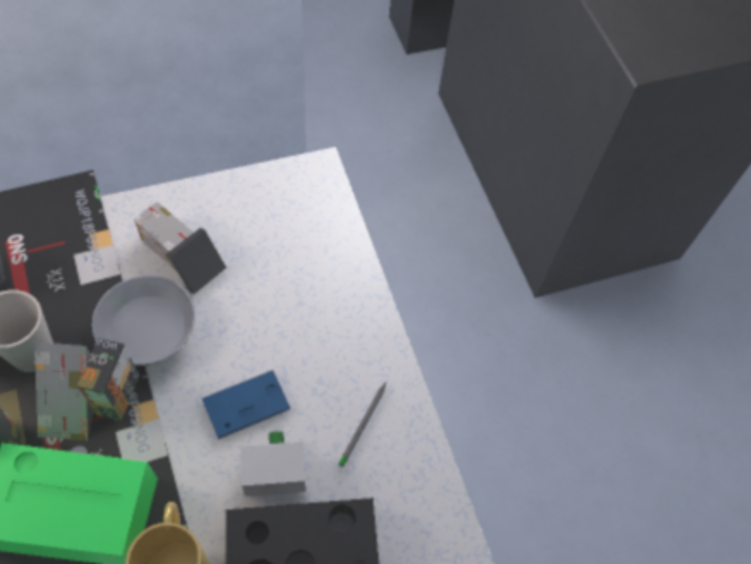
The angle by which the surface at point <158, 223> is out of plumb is 89 deg.
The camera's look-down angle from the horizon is 59 deg.
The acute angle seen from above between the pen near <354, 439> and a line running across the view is 63 deg.
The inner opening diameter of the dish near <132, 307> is 143 mm.
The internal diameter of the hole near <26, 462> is 30 mm.
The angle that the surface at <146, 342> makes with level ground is 0 deg.
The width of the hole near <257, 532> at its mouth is 31 mm.
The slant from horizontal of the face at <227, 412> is 0 deg.
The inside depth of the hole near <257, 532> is 36 mm.
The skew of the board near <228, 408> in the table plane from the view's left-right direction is 26 deg.
